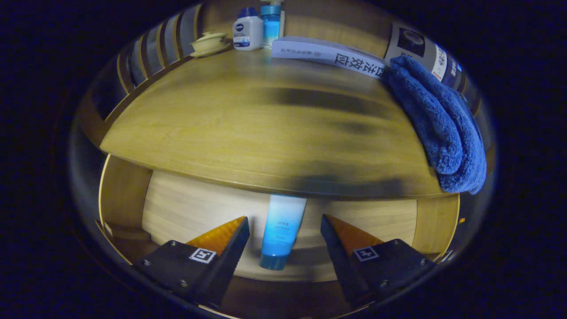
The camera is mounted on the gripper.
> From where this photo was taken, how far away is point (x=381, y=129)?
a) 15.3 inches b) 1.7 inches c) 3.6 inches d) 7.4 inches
c
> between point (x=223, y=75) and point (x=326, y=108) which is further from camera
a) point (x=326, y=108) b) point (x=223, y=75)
b
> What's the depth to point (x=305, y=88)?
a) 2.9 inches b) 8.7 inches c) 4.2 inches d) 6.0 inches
c
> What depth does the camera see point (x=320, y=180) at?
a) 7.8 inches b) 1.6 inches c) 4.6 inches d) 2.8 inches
d
